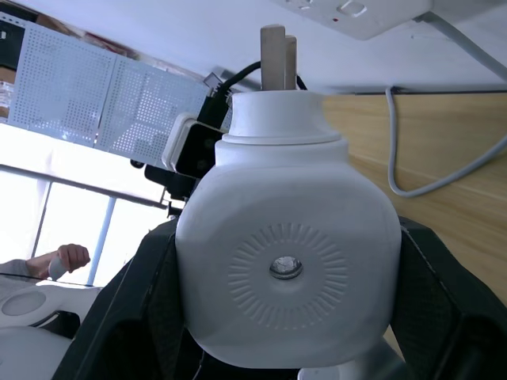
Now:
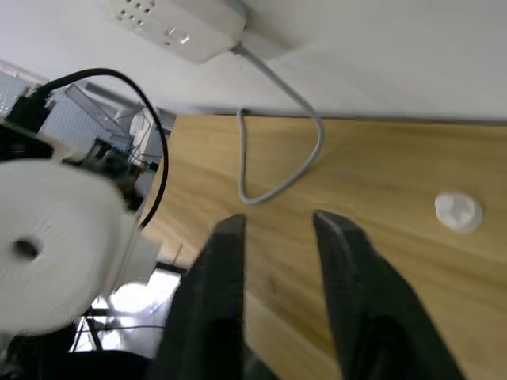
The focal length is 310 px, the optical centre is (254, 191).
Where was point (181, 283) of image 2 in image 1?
on the gripper
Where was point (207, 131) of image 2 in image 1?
[346, 113]
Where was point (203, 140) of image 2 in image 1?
[342, 123]
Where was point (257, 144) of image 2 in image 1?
[413, 127]
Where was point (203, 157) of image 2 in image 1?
hidden
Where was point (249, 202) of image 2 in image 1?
[402, 194]
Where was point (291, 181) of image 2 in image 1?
[464, 173]
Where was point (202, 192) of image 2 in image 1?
hidden
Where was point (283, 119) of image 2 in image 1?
[452, 97]
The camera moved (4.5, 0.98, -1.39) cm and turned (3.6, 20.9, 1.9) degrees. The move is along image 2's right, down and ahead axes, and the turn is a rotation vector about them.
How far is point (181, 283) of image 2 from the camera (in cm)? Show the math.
Match in image 1: it moves with the camera, so can't triangulate
Depth by eye ≈ 7.0 cm
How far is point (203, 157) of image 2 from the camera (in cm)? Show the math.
Match in image 1: hidden, so can't triangulate
Depth by eye ≈ 60.6 cm
